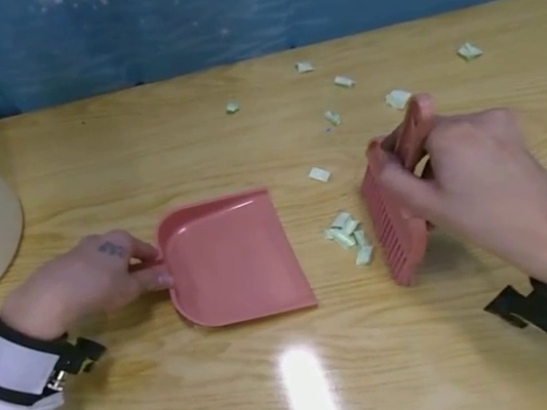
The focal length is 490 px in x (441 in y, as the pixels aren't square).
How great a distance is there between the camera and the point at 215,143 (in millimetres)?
550

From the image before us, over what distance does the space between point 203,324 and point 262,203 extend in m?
0.151

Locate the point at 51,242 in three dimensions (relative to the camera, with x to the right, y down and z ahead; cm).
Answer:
(-23.5, 4.2, 49.0)

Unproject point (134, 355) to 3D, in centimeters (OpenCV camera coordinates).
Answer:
(-12.7, 15.2, 41.9)

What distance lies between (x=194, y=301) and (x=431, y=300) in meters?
0.207

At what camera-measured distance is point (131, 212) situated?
505mm

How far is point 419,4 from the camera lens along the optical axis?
24.42 inches

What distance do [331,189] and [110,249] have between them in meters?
0.238

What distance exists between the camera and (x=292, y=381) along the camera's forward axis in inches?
15.73

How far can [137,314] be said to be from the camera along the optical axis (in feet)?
1.447

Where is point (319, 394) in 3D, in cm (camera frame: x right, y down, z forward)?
(3.9, 17.2, 39.1)

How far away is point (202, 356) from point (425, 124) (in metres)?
0.270

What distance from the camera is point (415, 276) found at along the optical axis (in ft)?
1.461

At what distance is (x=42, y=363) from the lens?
11.59 inches

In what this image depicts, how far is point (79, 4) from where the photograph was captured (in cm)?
48.4

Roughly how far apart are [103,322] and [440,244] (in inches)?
12.43

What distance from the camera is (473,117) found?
32.2 centimetres
